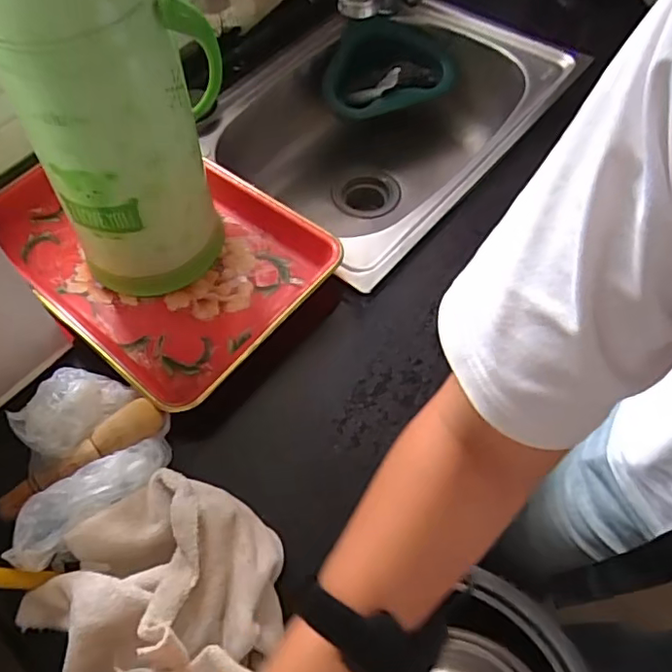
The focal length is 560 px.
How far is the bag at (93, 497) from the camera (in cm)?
48.8
